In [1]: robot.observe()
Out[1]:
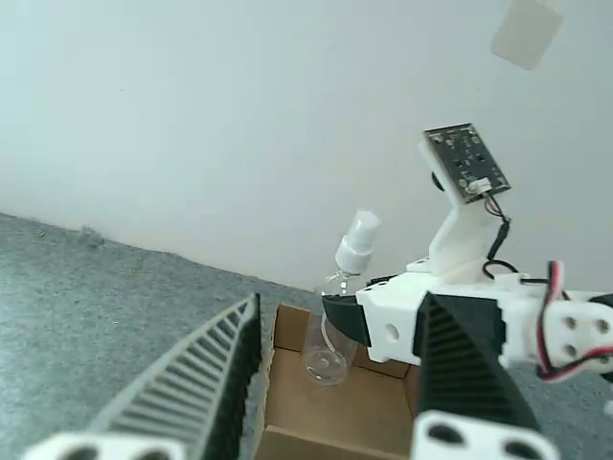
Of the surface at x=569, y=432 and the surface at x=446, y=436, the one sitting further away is the surface at x=569, y=432.
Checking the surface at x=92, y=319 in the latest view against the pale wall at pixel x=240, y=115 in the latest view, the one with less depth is the surface at x=92, y=319 in the latest view.
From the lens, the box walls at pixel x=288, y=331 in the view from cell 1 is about 0.450 m away.
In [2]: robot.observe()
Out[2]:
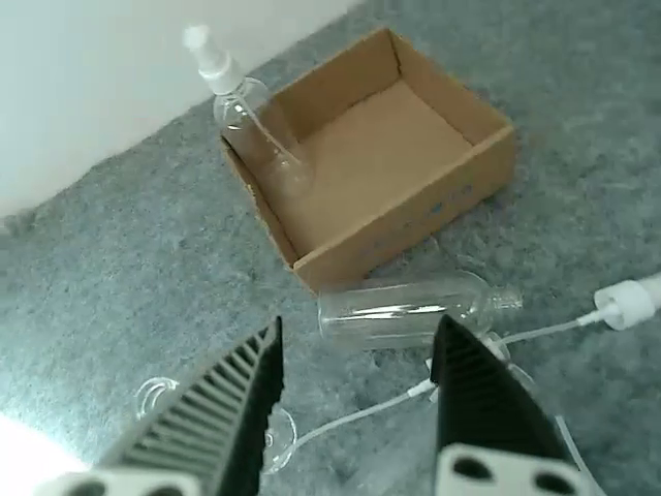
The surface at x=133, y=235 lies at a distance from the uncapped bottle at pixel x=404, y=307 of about 0.257 m.
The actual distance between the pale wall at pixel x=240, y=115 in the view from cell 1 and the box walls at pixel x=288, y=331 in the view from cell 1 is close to 0.245 m.
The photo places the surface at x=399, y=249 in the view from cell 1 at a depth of 0.564 m.
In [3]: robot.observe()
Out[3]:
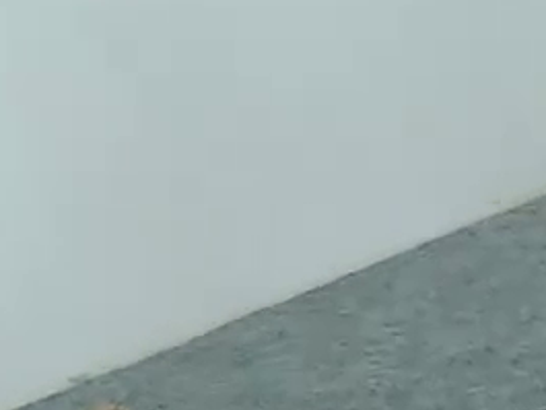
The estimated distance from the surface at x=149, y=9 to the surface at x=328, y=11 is 0.130 m.
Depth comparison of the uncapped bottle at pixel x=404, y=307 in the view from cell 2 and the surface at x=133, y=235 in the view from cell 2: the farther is the surface at x=133, y=235 in the view from cell 2.
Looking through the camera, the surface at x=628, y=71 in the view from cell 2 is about 0.332 m away.
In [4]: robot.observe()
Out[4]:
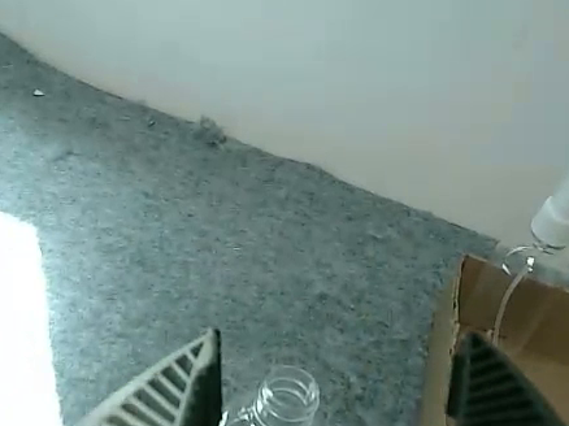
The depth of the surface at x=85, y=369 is 0.308 m.
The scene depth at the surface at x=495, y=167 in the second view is 0.288 m.
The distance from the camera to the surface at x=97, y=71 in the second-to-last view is 0.563 m.
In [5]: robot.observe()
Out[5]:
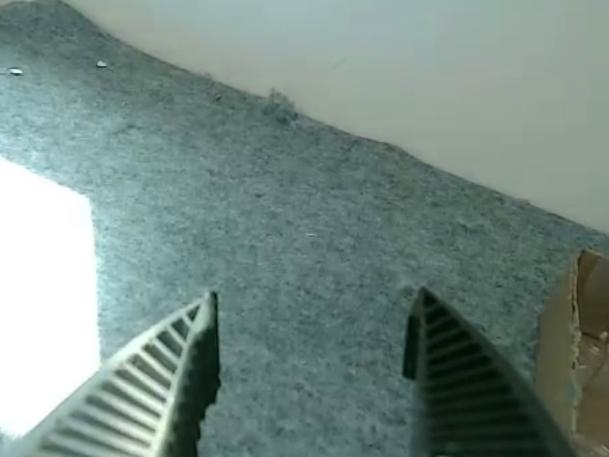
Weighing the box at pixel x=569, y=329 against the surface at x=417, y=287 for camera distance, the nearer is the box at pixel x=569, y=329.
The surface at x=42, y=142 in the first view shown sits 0.505 m from the camera.
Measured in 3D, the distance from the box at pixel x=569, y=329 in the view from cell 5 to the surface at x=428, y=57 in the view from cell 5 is 0.241 m.
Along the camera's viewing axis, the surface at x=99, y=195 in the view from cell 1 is 0.532 m out.
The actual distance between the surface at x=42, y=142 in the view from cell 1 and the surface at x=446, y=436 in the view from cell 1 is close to 0.559 m.
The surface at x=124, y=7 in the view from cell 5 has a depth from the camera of 0.542 m.
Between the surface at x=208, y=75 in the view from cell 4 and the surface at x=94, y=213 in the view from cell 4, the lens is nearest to the surface at x=94, y=213 in the view from cell 4.
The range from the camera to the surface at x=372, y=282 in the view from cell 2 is 0.315 m.
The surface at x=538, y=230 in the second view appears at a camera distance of 0.295 m.
